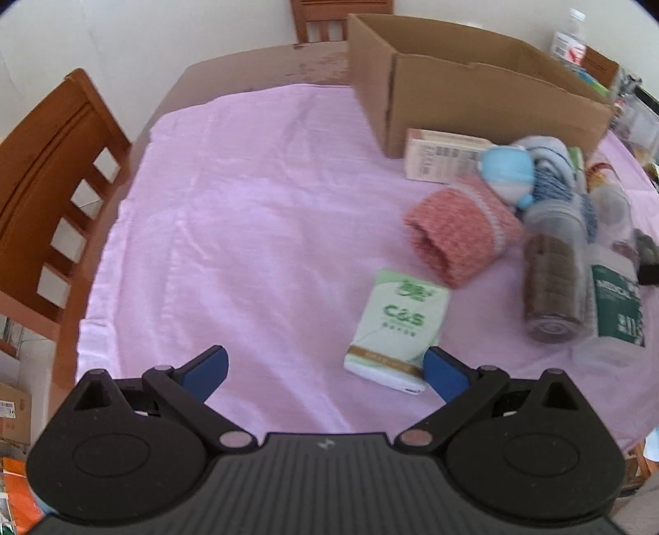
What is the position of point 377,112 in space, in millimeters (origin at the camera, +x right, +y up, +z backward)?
(48, 157, -261)

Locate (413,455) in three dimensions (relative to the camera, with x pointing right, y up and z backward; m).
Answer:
(0.018, -0.037, -0.054)

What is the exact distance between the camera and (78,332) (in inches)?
7.18

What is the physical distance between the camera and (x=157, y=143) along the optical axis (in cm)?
31.5

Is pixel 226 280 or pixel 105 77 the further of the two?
pixel 105 77

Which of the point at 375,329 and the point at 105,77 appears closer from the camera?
the point at 375,329

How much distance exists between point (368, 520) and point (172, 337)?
176 mm

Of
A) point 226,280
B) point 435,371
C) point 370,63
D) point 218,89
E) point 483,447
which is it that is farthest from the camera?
point 218,89

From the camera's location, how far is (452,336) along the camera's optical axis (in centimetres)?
17.6

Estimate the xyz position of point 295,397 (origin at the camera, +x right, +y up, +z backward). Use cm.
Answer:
(-1.7, -6.7, -15.9)

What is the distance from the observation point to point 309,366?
0.552 feet

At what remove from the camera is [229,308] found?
19.0 centimetres

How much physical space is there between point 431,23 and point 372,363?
0.445 m

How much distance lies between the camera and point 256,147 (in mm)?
284

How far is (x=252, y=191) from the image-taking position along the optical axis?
246mm

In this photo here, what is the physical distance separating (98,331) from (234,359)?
11.4 cm

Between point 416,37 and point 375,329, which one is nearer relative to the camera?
point 375,329

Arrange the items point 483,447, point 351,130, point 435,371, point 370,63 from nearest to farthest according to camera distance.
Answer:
point 483,447, point 435,371, point 370,63, point 351,130

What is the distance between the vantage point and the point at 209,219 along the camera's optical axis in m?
0.233

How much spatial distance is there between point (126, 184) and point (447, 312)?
0.338 m

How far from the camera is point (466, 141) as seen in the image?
227mm

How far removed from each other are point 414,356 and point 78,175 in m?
0.503

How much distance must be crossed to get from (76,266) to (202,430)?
0.267 meters
